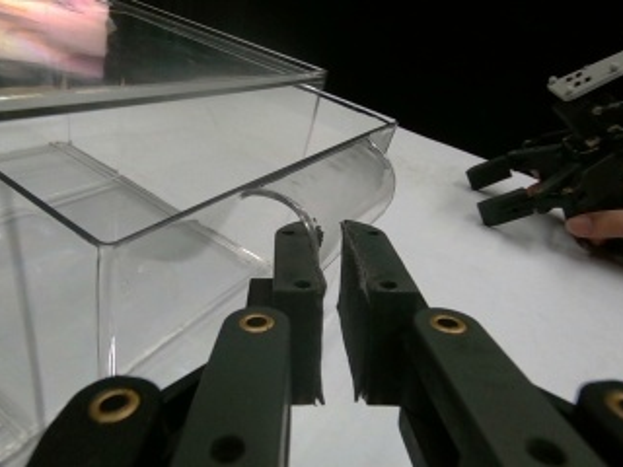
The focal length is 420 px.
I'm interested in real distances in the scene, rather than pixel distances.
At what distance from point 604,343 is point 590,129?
0.178 m

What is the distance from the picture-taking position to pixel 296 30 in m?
0.831

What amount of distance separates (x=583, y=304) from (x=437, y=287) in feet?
0.381

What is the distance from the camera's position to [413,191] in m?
0.409

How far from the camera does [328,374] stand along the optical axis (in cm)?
19.4

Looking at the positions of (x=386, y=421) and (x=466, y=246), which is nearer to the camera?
(x=386, y=421)

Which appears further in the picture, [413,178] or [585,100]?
[413,178]

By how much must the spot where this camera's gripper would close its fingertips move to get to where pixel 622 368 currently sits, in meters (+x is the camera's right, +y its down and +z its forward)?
(0.180, 0.072, 0.145)

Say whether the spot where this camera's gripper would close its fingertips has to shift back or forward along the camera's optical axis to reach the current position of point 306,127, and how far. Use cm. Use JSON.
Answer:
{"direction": "forward", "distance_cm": 9.3}

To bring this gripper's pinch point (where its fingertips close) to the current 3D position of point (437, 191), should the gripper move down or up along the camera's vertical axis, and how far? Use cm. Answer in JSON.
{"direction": "up", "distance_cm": 4.9}

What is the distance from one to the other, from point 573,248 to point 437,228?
14.1cm

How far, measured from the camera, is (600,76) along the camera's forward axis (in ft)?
1.111

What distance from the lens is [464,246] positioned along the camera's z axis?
339 millimetres

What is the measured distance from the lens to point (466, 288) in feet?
0.939

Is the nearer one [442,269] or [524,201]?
[442,269]

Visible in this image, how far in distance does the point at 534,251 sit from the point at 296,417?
0.279 meters

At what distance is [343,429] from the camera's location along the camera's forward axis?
17.2cm

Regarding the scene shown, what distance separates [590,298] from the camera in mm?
321

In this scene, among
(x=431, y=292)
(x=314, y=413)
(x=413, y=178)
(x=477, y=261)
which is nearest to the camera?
(x=314, y=413)

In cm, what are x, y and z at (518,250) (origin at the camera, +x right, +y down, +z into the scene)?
(17.1, 1.4, 36.1)

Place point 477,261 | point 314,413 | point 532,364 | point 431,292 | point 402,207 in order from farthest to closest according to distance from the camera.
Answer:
point 402,207, point 477,261, point 431,292, point 532,364, point 314,413

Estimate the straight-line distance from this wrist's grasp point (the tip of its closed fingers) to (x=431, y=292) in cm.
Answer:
17.7

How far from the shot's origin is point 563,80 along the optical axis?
37.1 centimetres

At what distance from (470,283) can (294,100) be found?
0.179 m

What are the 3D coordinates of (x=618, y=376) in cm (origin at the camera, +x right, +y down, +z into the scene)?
(17.4, 8.2, 25.1)

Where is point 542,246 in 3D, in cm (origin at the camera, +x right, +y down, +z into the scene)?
(20.0, 1.1, 37.9)

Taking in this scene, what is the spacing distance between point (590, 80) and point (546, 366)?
0.236 meters
